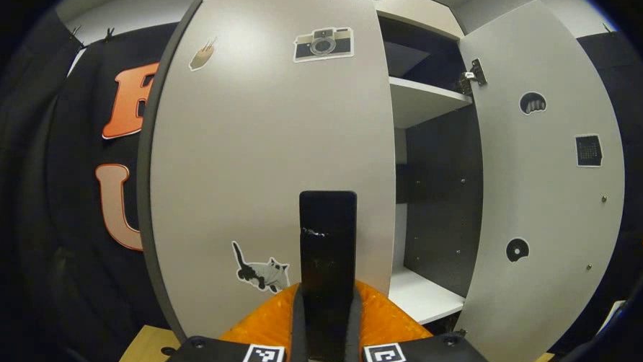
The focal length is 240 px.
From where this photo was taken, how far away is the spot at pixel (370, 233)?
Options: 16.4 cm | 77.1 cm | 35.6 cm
16.4 cm
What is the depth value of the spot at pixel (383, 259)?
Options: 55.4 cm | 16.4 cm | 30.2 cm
16.4 cm
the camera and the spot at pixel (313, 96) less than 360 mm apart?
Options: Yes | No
Yes
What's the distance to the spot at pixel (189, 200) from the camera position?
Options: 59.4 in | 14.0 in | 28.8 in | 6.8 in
6.8 in
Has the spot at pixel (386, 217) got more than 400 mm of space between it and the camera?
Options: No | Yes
No
